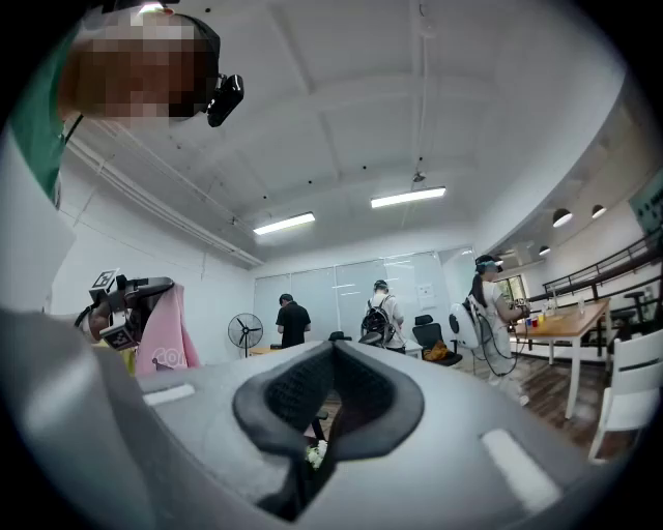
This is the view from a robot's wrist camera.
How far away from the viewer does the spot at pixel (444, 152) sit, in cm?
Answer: about 224.9 cm
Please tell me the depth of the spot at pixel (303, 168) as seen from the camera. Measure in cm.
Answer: about 267.7 cm
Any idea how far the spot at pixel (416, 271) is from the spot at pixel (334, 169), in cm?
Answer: about 267.4 cm
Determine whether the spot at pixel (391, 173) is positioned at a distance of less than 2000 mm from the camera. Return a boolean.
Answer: false
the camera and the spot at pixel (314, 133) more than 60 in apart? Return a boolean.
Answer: true
